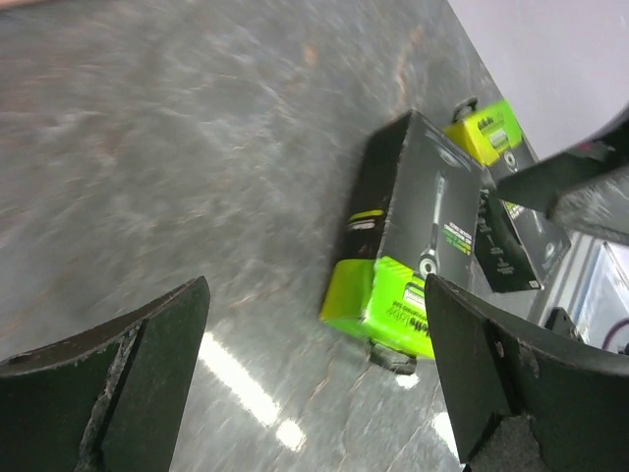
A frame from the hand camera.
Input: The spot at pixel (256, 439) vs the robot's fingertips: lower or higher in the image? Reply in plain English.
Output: In the image, the spot at pixel (256, 439) appears lower than the robot's fingertips.
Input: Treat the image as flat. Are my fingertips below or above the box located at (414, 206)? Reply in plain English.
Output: The fingertips appear below the box located at (414, 206) in the image.
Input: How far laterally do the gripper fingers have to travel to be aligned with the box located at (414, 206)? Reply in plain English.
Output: Roughly 7.4 centimetres right for the box located at (414, 206).
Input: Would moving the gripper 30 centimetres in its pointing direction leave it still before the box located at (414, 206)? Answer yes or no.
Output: no
